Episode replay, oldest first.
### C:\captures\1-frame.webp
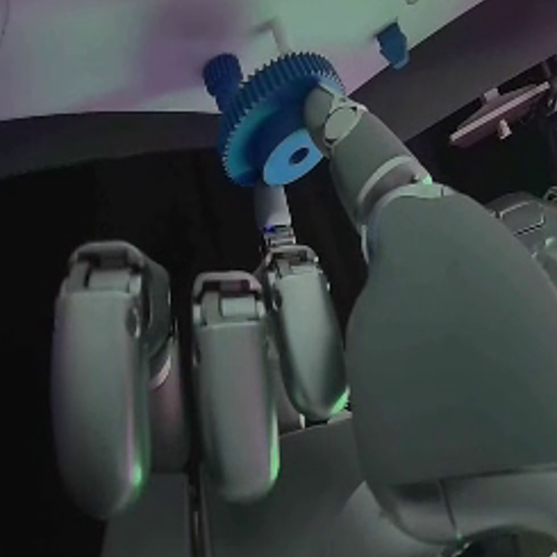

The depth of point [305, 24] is 154 mm.
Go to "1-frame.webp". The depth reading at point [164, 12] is 110 mm.
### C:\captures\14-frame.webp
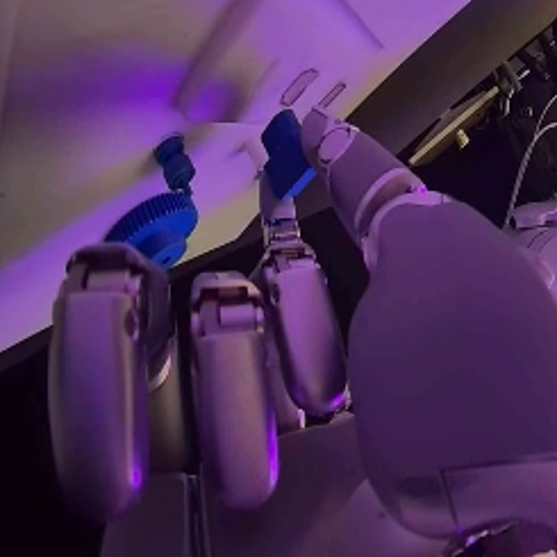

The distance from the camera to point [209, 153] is 162 mm.
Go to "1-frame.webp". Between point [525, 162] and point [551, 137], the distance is 273 mm.
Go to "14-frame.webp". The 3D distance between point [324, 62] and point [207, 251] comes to 221 mm.
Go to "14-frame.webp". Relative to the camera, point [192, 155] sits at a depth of 153 mm.
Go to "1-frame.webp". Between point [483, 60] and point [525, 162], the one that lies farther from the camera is point [525, 162].
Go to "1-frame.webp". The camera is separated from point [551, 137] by 1609 mm.
